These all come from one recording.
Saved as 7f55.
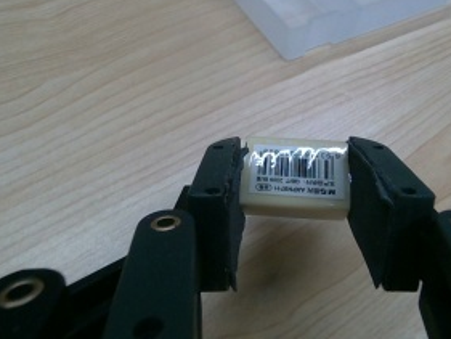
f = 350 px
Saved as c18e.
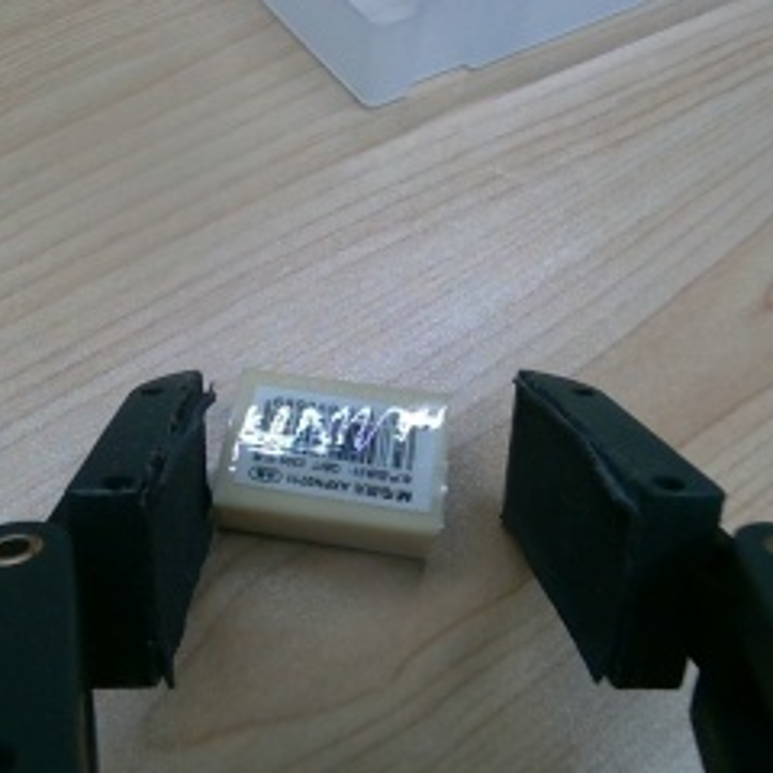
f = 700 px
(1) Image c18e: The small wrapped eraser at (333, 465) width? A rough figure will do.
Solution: 32mm.
